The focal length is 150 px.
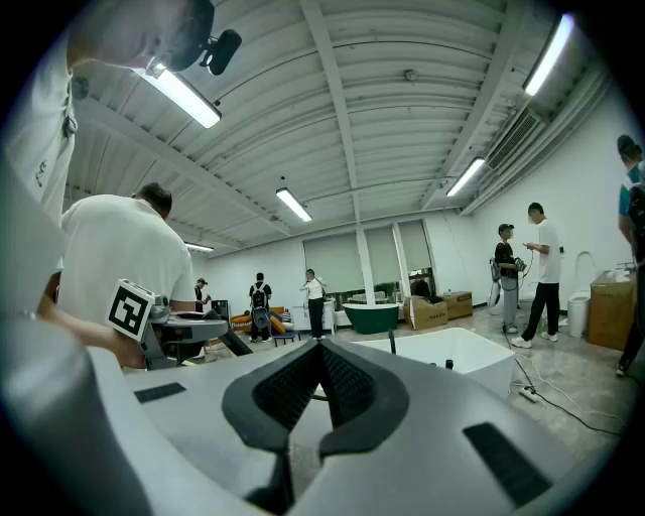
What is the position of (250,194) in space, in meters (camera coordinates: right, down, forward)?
(-1.247, -1.204, 2.362)

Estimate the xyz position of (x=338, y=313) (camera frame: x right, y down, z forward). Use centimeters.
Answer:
(39.0, 126.7, 370.9)

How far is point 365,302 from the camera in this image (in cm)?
381.1

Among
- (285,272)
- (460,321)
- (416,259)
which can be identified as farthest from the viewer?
(285,272)

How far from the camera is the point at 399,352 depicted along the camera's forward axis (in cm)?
119.4

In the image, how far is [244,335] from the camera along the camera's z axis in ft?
11.783

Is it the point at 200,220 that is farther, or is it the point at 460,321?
the point at 200,220

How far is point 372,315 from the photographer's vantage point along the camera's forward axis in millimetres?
2912

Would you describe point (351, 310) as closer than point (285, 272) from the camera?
Yes

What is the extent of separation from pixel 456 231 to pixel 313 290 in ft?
12.842

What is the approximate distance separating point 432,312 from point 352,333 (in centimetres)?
174.7

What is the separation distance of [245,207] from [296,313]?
2603 millimetres

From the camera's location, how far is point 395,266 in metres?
3.705

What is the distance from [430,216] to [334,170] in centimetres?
295.5

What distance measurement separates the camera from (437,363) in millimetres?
1047

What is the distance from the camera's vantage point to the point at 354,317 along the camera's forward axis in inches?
121.59

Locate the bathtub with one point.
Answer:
(459, 353)

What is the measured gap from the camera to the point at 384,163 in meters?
2.033
